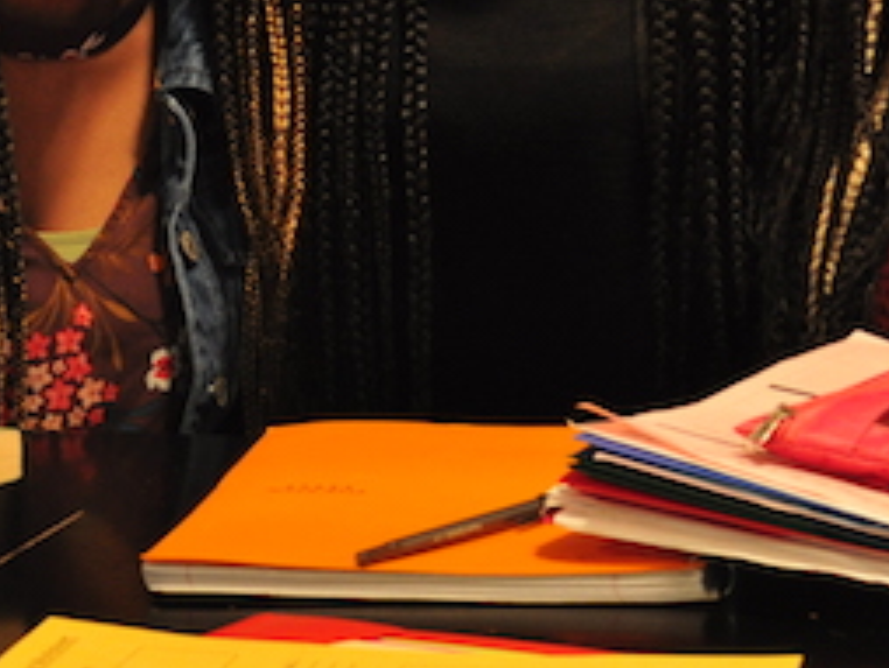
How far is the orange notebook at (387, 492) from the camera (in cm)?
101.5
